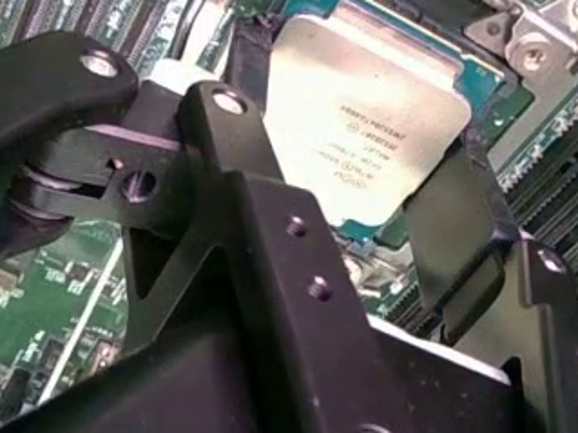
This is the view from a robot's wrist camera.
Q1. Where along the depth axis is the cpu @ (x=356, y=105), counting from the camera, in millimeters?
A1. The depth of the cpu @ (x=356, y=105) is 145mm.

Q2. distance from camera to the surface at (x=546, y=176), in millimeters?
A2. From the lens, the surface at (x=546, y=176) is about 163mm away.

Q3. What distance is the surface at (x=207, y=218) from the camera at, in millimeters?
A3. Along the camera's viewing axis, the surface at (x=207, y=218) is 93mm out.

Q4. For this image, is the surface at (x=470, y=86) less than 200mm away from the camera?
A4. Yes.

